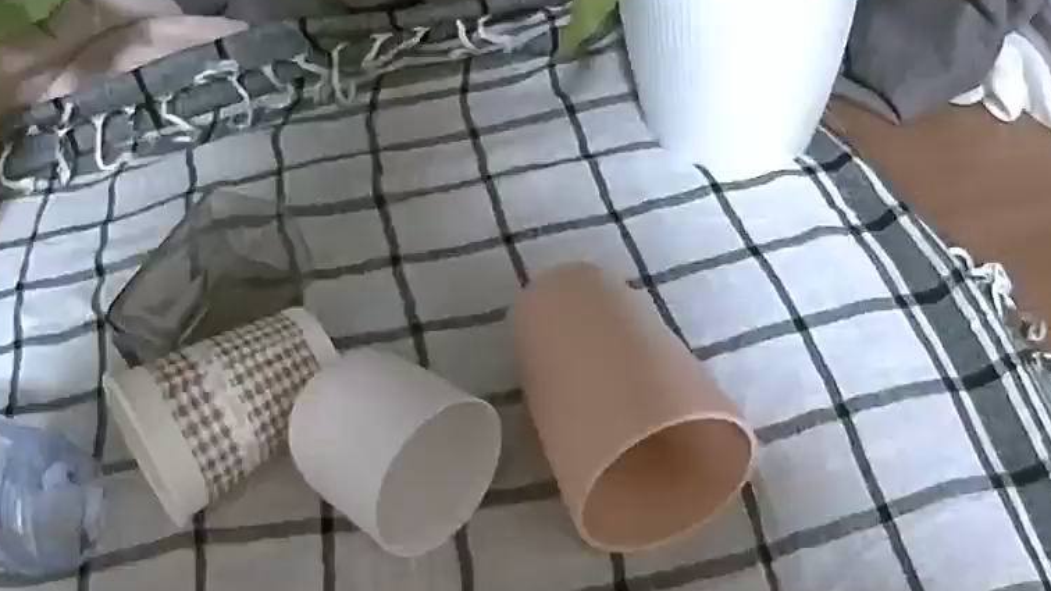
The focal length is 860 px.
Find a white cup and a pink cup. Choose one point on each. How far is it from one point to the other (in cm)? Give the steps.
White cup: at (388, 441), depth: about 30.3 cm
Pink cup: at (588, 391), depth: about 31.2 cm
Difference across the image: about 7.4 cm
Depth difference = 31.2 - 30.3 = 0.9 cm
Total distance = sqrt(difference across the image^2 + depth difference^2) = sqrt(7.4^2 + 0.9^2) = 7.5 cm
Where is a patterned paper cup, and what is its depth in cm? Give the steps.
Location: (202, 416)
Edges: (202, 341), (264, 461)
Size in pixels = sqrt((264 - 202)^2 + (461 - 341)^2) = 135 px
True size: about 5.6 cm
Depth = focal length * true size / size in pixels = 860 * 5.6 / 135 = 35.7 cm
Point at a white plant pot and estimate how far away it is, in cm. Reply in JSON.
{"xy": [736, 27], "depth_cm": 38.5}
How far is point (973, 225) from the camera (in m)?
0.436
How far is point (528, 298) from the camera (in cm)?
35.9
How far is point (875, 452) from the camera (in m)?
0.350
